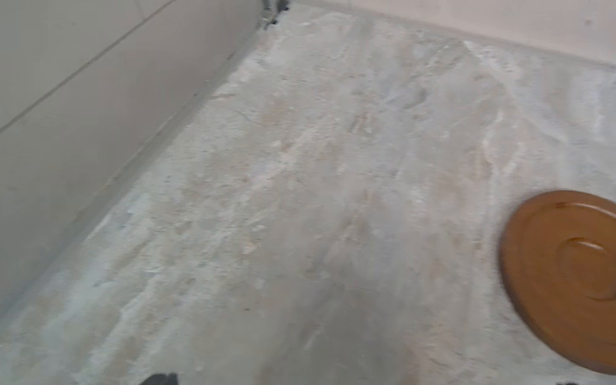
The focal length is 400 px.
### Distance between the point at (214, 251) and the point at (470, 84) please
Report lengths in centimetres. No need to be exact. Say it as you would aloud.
twenty-five centimetres

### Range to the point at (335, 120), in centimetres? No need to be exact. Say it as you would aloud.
thirty-three centimetres

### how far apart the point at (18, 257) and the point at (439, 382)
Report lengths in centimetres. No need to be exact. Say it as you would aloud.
thirty centimetres

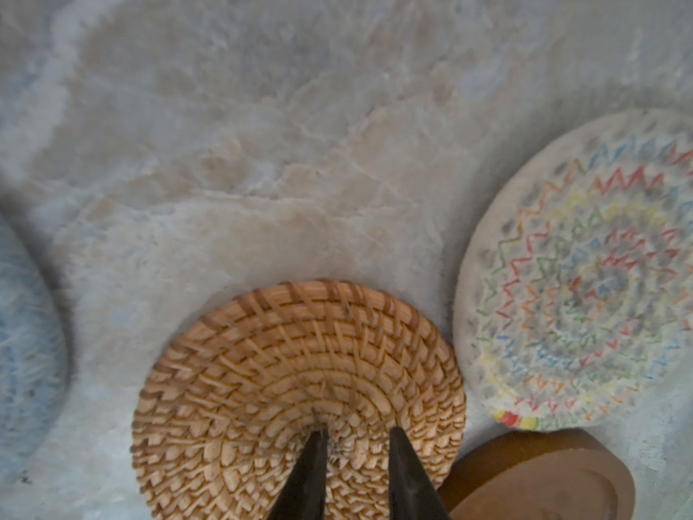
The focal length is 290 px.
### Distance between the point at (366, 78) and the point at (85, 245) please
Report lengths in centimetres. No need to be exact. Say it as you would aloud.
eight centimetres

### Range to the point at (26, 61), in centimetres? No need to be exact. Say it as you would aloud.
six centimetres

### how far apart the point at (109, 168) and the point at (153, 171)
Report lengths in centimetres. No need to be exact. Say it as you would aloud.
one centimetre

